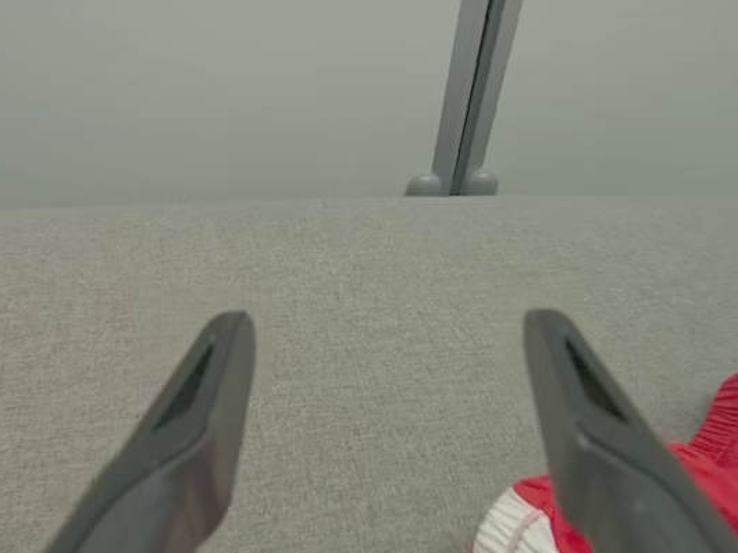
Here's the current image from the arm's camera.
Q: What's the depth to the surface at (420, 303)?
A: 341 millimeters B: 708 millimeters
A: A
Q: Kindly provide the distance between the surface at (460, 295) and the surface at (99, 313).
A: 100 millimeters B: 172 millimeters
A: B
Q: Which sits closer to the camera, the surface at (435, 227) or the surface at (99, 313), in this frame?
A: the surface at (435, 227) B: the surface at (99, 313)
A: B
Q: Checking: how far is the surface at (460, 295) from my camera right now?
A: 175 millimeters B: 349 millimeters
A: B
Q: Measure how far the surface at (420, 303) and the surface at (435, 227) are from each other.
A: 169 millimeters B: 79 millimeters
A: B
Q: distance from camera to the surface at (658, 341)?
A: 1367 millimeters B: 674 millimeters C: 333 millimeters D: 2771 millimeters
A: C
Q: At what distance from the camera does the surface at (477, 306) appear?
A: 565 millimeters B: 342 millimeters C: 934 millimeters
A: B
